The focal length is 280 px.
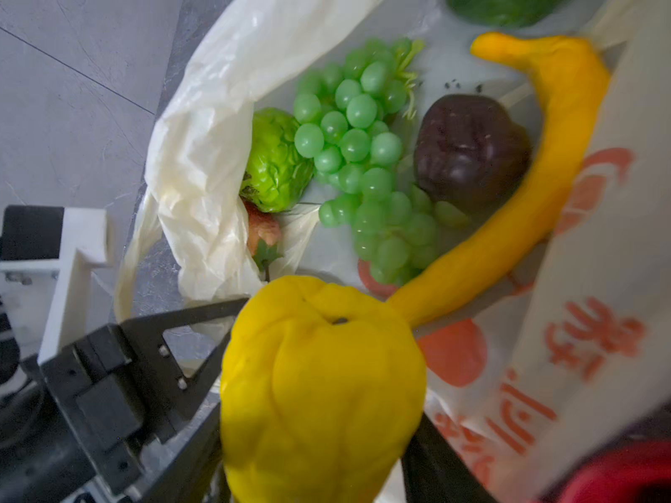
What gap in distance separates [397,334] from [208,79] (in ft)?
0.435

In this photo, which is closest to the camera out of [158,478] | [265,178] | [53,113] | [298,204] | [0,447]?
[158,478]

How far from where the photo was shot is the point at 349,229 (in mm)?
227

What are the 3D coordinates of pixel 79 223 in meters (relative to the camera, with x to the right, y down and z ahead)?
(-0.148, -0.015, 0.155)

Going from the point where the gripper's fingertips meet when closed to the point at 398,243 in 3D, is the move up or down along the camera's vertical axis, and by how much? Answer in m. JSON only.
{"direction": "up", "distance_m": 0.055}

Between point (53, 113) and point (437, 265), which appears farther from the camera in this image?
point (53, 113)

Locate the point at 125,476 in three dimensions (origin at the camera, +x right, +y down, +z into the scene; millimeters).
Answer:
(-96, 96, 123)

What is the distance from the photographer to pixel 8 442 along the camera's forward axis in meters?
0.117

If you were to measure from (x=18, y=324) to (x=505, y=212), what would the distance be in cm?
26.6

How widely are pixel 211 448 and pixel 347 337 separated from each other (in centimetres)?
4.3

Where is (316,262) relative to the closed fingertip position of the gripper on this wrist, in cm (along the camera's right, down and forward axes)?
(-1.1, -4.2, 14.3)

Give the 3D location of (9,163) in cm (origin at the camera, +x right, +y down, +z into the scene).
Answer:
(-40.9, -10.5, 33.1)

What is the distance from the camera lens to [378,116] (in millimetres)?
189

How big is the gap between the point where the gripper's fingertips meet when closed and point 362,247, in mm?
100

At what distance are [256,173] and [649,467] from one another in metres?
0.224

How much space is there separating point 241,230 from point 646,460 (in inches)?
7.77

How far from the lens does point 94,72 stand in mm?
386

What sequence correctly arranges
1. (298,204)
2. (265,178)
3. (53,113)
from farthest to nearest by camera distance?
1. (53,113)
2. (298,204)
3. (265,178)

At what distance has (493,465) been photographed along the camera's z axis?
11.5cm

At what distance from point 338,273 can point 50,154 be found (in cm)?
43.5

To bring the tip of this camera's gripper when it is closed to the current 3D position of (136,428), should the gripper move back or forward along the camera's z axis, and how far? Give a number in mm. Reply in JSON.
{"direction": "forward", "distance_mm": 33}

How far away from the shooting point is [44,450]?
0.122m

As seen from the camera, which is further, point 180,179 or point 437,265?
point 437,265

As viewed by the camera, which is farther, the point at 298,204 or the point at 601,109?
the point at 298,204

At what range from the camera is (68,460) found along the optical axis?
124 millimetres

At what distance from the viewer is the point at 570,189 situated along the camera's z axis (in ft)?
0.464

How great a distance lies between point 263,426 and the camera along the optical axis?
6.5cm
